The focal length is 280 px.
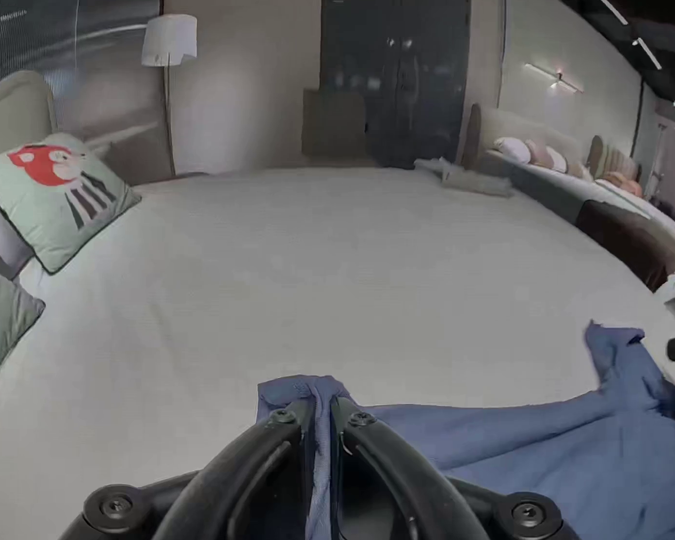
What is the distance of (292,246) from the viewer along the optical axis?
484mm

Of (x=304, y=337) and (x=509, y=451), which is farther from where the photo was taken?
(x=304, y=337)

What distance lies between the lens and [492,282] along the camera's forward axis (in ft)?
1.369

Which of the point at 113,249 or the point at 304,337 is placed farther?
the point at 113,249

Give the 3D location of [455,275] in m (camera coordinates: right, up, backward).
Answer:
(0.193, -0.007, -0.428)

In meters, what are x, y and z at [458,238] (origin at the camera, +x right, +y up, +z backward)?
(0.254, 0.067, -0.542)

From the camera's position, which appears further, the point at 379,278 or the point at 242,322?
the point at 379,278

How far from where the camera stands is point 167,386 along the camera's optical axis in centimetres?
23.5

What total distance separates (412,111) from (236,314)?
2684 millimetres

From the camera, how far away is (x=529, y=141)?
2.175 m

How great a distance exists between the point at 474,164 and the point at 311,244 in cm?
270.6

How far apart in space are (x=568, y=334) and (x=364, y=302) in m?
0.323

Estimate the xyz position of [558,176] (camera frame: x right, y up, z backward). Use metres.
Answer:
(1.864, 0.815, -1.767)

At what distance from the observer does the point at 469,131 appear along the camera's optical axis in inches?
96.74

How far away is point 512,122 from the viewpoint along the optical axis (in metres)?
2.248

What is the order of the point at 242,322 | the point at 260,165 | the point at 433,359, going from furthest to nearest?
the point at 260,165, the point at 242,322, the point at 433,359

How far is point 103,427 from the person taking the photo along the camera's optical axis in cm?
18.0

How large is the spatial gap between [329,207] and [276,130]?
194.1cm

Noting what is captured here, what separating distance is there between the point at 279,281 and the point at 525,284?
42.1 centimetres

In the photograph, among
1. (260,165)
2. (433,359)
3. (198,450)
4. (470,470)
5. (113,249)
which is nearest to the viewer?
(470,470)

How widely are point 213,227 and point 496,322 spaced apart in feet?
1.808

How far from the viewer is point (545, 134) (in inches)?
91.34

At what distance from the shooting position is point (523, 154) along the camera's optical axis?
2063 millimetres
